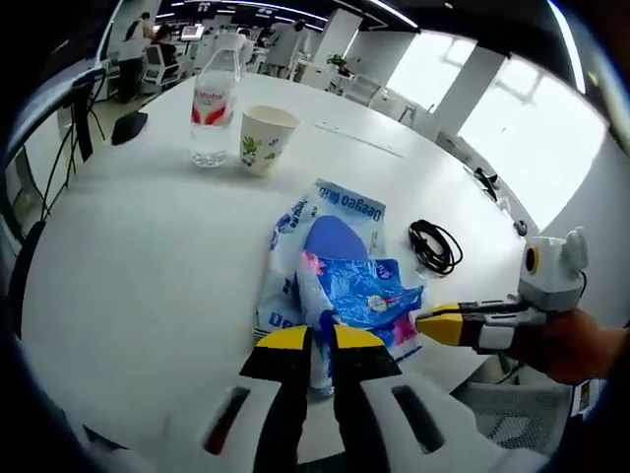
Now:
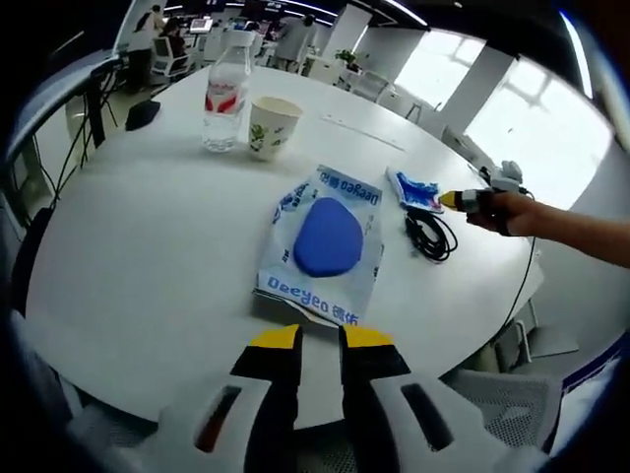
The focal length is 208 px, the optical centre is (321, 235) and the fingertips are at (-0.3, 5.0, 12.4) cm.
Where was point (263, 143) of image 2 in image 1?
[256, 157]
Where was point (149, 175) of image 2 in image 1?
[137, 195]
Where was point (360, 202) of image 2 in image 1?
[363, 218]
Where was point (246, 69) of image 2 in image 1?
[236, 75]
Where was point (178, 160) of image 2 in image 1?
[167, 177]
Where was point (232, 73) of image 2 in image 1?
[221, 80]
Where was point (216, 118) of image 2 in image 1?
[204, 131]
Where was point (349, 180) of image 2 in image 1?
[351, 195]
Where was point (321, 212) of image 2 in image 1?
[322, 232]
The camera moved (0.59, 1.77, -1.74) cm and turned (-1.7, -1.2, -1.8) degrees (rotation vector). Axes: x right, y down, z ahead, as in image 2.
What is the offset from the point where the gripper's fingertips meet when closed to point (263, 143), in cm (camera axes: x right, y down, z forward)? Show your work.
Match in image 1: (256, 157)
Lens distortion: small
Without the rotation = (256, 157) rotated by (1.7, 1.2, 1.8) degrees = (263, 148)
Shift in y = 148 − 143 = 5 px, too small to triangulate
Depth by eye ≈ 25.3 cm
Right of the camera ≈ -7.8 cm
Down from the camera ≈ -12.4 cm
Offset = (right, down, depth) − fingertips = (-7.8, -12.4, 25.3) − (-0.3, 5.0, 12.4) = (-7.5, -17.4, 12.9) cm
Between the fingers? no
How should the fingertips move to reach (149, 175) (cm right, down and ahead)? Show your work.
Match in image 1: (137, 195)
Lens distortion: too large to triangulate
Depth by eye ≈ 18.8 cm
Right of the camera ≈ -21.9 cm
Down from the camera ≈ -7.5 cm
Offset = (right, down, depth) − fingertips = (-21.9, -7.5, 18.8) − (-0.3, 5.0, 12.4) = (-21.6, -12.5, 6.4) cm
Between the fingers? no
